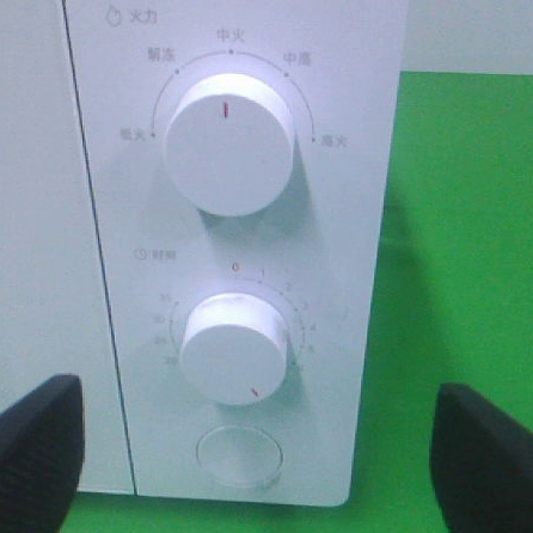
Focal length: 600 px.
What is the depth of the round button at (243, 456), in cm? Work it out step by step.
Actual size ≈ 3.5 cm
Edges: (197, 456), (282, 456)
Apparent size = 282 - 197 = 85 px
Distance from the camera = focal length × actual size / apparent size = 600 × 3.5 / 85 = 24.7 cm
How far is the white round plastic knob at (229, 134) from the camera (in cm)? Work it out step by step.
Actual size ≈ 3.8 cm
Edges: (229, 74), (229, 215)
Apparent size = 215 - 74 = 141 px
Distance from the camera = focal length × actual size / apparent size = 600 × 3.8 / 141 = 16.2 cm
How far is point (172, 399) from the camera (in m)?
0.230
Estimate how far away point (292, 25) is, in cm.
16.0
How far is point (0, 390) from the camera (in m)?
0.233
